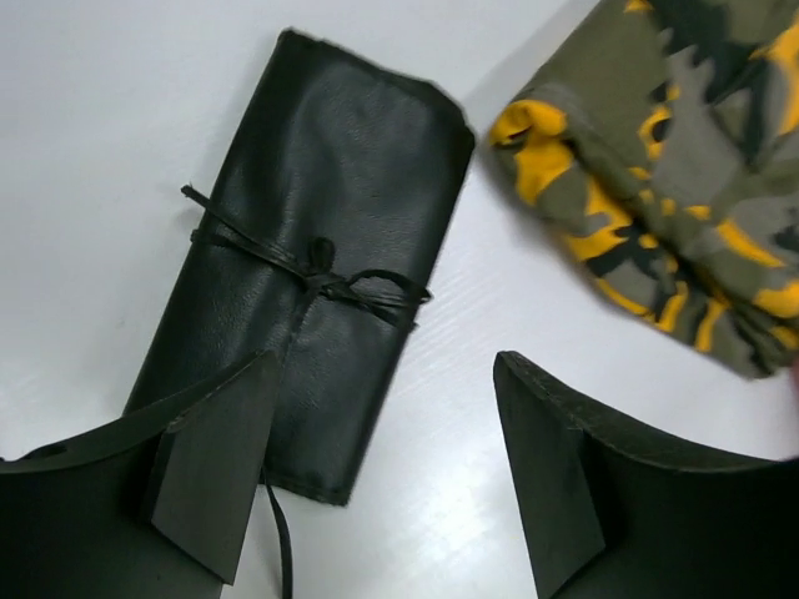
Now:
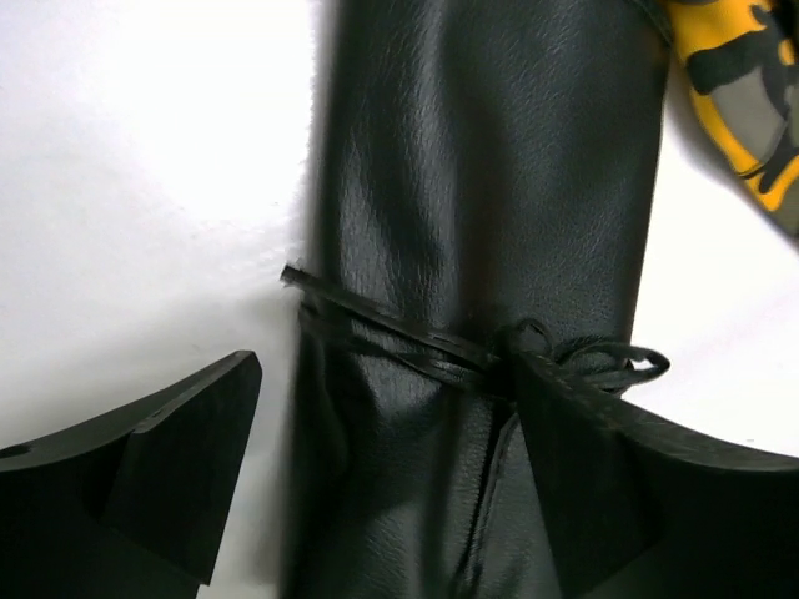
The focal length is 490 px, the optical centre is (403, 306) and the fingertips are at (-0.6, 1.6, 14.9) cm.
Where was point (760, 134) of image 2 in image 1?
[642, 292]
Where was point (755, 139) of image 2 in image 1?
[640, 295]
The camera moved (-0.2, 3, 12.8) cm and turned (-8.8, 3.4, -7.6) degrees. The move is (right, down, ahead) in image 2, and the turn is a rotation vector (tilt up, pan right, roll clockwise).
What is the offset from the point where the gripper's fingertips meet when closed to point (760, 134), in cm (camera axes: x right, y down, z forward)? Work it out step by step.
In image 1: (642, 292)
Lens distortion: small
With the camera's turn undone = (642, 292) rotated by (8.8, -3.4, 7.6) degrees = (614, 247)
Parallax in x = 614 - 760 = -146 px
Pixels from centre = 614 - 403 = 211 px
Depth = (focal length * move right - pixels from centre * move ahead) / parallax = (490 * (-0.2) - 211 * 12.8) / (-146) = (-98 - 2700.8) / (-146) = -2798.8 / (-146) = 19.2 cm
Right of the camera: about 14.2 cm
Down from the camera: about -6.9 cm
From the fingertips = (right, down, depth) - fingertips = (14.2, -6.9, 19.2) - (-0.6, 1.6, 14.9) = (14.8, -8.5, 4.3) cm
Between the fingers? no
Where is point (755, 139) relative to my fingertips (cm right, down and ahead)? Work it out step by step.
In image 1: (640, 295)
Lens distortion: small
With the camera's turn undone = (640, 295) rotated by (8.8, -3.4, 7.6) degrees = (612, 250)
Parallax in x = 612 - 755 = -143 px
Pixels from centre = 612 - 403 = 209 px
Depth = (focal length * move right - pixels from centre * move ahead) / parallax = (490 * (-0.2) - 209 * 12.8) / (-143) = (-98 - 2675.2) / (-143) = -2773.2 / (-143) = 19.4 cm
Right of the camera: about 14.2 cm
Down from the camera: about -6.7 cm
From the fingertips = (right, down, depth) - fingertips = (14.2, -6.7, 19.4) - (-0.6, 1.6, 14.9) = (14.8, -8.3, 4.5) cm
Between the fingers? no
